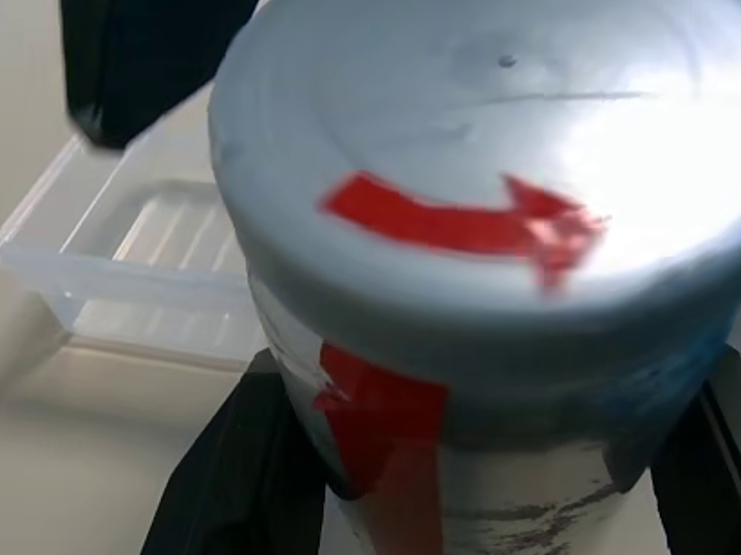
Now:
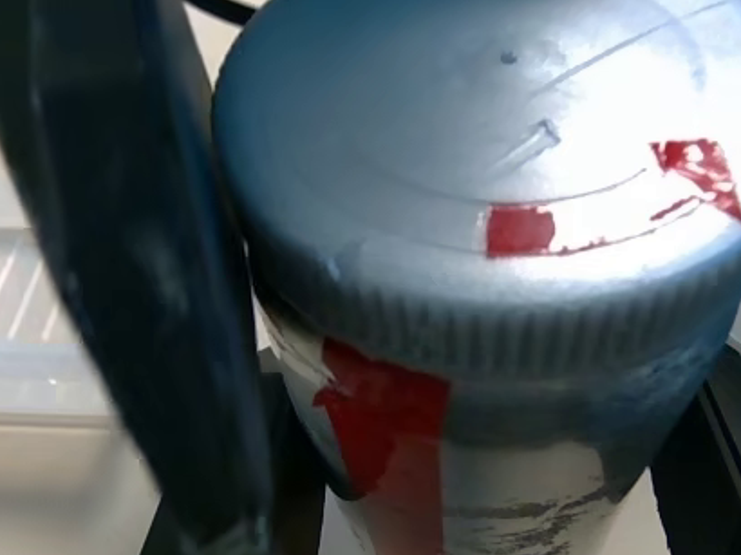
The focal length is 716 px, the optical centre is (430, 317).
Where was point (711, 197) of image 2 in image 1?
moved
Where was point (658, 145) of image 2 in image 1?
moved
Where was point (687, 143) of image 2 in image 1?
moved
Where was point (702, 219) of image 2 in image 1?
moved
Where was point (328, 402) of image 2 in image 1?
on the gripper
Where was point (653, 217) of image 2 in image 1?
moved
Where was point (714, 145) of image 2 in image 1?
moved
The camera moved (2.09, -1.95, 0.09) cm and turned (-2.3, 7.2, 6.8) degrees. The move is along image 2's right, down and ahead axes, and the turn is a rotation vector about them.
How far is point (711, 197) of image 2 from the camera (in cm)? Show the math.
Match in image 1: it moved, so can't triangulate
Depth by eye ≈ 6.6 cm
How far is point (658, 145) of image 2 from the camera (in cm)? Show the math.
Match in image 1: it moved, so can't triangulate
Depth by eye ≈ 7.0 cm
